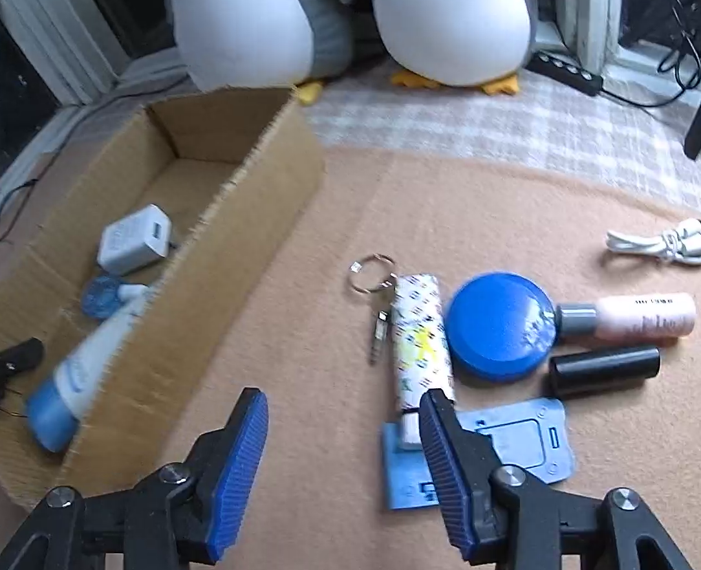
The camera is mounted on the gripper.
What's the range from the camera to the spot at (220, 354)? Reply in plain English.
Roughly 205 millimeters.
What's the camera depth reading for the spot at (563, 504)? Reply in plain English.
It's roughly 66 millimeters from the lens.
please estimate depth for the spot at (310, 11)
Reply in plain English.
Depth: 266 millimeters.
